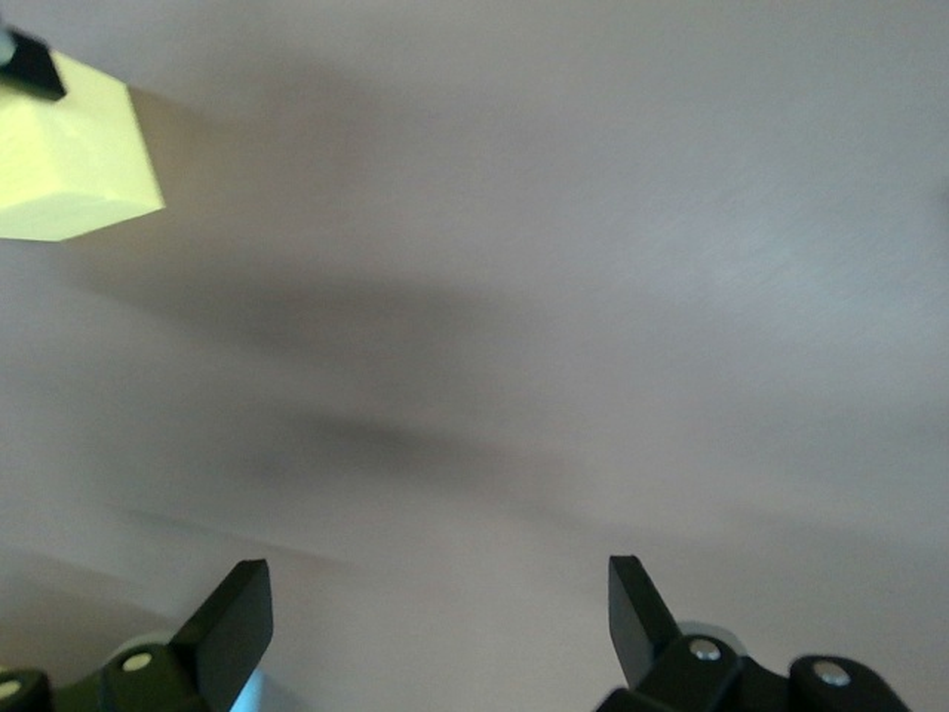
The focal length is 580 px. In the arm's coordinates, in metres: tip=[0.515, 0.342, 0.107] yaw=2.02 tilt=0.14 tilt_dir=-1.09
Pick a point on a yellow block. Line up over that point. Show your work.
Yellow block: pixel (77, 174)
Where the gripper would land: (484, 456)
Offset right in the picture ≈ -0.157 m
Offset up in the picture ≈ 0.127 m
Picture right, in the arm's axes = (cos(yaw), sin(yaw)) = (cos(2.02), sin(2.02)) = (-0.434, 0.901)
Picture up, in the arm's axes = (-sin(yaw), cos(yaw)) = (-0.901, -0.434)
Move = offset right × picture right + offset up × picture up = -0.157 × (-0.434, 0.901) + 0.127 × (-0.901, -0.434) = (-0.046, -0.197) m
Target = tip + move = (0.515, 0.342) + (-0.046, -0.197) = (0.469, 0.145) m
Length of the move = √((-0.046)² + (-0.197)²) = 0.202 m
Lined up already (within 0.02 m)? 0.202 ≥ 0.02, so no
